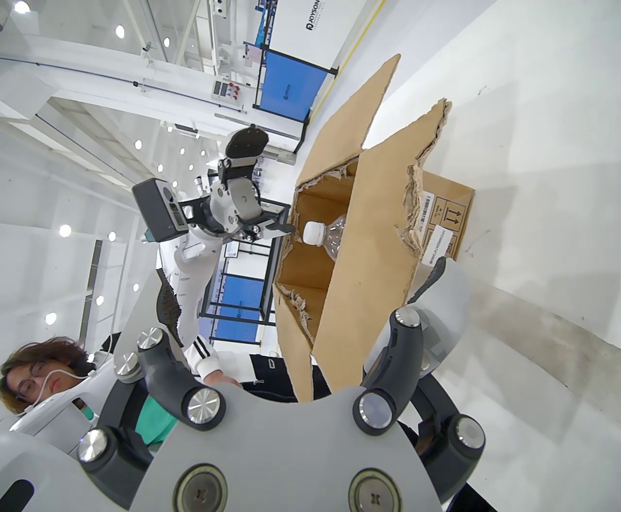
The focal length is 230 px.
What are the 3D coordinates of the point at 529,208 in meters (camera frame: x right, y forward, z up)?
(0.240, 0.218, 0.043)

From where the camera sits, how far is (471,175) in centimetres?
29.0

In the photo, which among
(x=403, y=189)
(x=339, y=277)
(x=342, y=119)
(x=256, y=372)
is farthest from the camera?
(x=256, y=372)

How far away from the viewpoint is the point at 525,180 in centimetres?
22.4

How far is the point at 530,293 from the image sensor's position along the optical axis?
205 millimetres

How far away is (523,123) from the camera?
231 millimetres

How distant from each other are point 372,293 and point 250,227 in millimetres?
206

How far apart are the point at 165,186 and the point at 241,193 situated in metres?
0.093

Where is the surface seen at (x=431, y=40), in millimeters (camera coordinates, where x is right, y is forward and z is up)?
(916, 1411, 1393)

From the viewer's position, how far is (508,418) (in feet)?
0.661

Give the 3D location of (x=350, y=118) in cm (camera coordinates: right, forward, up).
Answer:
(7.4, 30.1, 17.5)

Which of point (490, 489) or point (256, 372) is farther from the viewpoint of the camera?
point (256, 372)

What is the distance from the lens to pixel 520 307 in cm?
21.2

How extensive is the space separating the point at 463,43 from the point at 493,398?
483mm

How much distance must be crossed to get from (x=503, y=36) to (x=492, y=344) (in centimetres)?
37.9

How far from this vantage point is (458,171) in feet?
1.027

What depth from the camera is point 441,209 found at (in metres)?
0.277

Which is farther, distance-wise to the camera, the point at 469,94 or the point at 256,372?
the point at 256,372

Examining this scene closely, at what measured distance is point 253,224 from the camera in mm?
334

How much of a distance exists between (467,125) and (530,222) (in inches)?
6.76

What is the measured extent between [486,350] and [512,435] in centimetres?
7.8

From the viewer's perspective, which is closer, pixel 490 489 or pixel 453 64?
pixel 490 489

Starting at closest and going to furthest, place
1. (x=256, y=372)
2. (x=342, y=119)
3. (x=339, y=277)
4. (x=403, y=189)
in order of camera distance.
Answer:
(x=403, y=189), (x=339, y=277), (x=342, y=119), (x=256, y=372)
